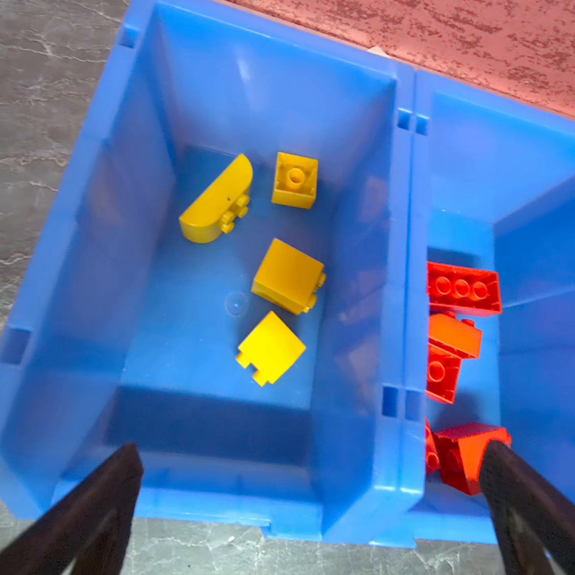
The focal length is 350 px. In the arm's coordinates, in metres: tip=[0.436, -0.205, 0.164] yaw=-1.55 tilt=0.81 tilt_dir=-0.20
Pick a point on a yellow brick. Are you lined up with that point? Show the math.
Yellow brick: at (289, 279)
Going straight down, the gripper lands at: (257, 420)
Gap right in the picture ~ 0.014 m
Gap up in the picture ~ 0.083 m
Picture right, in the arm's axes = (cos(yaw), sin(yaw)) = (cos(-1.55), sin(-1.55)) = (0.021, -1.000)
Picture up, in the arm's axes = (-sin(yaw), cos(yaw)) = (1.000, 0.021)
Move = gap right * picture right + gap up * picture up = 0.014 * (0.021, -1.000) + 0.083 * (1.000, 0.021) = (0.083, -0.012) m
Target = tip + move = (0.436, -0.205) + (0.083, -0.012) = (0.519, -0.217) m
Distance to move = sqrt(0.083**2 + (-0.012)**2) = 0.084 m
Lined up (within 0.02 m)? 0.084 >= 0.02, so no
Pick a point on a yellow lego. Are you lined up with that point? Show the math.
Yellow lego: at (220, 205)
Going straight down, the gripper lands at: (257, 420)
Gap right in the picture ~ -0.033 m
Gap up in the picture ~ 0.129 m
Picture right, in the arm's axes = (cos(yaw), sin(yaw)) = (cos(-1.55), sin(-1.55)) = (0.021, -1.000)
Picture up, in the arm's axes = (-sin(yaw), cos(yaw)) = (1.000, 0.021)
Move = gap right * picture right + gap up * picture up = -0.033 * (0.021, -1.000) + 0.129 * (1.000, 0.021) = (0.128, 0.036) m
Target = tip + move = (0.436, -0.205) + (0.128, 0.036) = (0.564, -0.169) m
Distance to move = sqrt(0.128**2 + 0.036**2) = 0.133 m
Lined up (within 0.02 m)? 0.133 >= 0.02, so no
